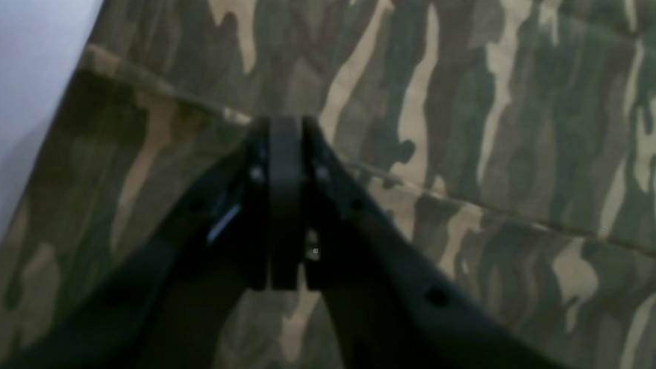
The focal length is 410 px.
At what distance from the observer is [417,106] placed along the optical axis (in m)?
0.17

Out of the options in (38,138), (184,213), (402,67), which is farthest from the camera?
(402,67)

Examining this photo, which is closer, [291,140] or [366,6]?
[291,140]

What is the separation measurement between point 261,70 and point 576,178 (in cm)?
15.2

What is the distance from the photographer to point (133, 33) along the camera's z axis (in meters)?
0.13

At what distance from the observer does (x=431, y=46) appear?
0.577 feet

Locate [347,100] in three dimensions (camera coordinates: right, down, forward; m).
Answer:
(0.007, -0.033, 0.159)

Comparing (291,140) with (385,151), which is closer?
(291,140)

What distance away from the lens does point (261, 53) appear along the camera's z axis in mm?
148

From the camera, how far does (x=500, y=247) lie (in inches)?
7.21

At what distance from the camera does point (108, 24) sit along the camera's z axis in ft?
0.43

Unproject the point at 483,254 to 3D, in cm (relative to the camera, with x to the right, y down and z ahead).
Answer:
(6.4, 2.9, 17.9)

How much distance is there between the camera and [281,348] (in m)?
0.15

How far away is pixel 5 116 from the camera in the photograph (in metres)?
0.12

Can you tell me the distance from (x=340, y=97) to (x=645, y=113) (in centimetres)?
16.3

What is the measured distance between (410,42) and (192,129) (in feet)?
0.32

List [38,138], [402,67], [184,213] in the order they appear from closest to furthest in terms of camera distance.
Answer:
[184,213], [38,138], [402,67]

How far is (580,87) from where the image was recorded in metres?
0.20

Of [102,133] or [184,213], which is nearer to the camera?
[184,213]

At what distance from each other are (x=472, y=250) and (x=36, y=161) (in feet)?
0.55

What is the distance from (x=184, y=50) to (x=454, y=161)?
11.6 cm

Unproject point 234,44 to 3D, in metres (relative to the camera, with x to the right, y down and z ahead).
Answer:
(-0.035, -0.052, 0.144)

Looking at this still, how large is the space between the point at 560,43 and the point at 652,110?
62 mm
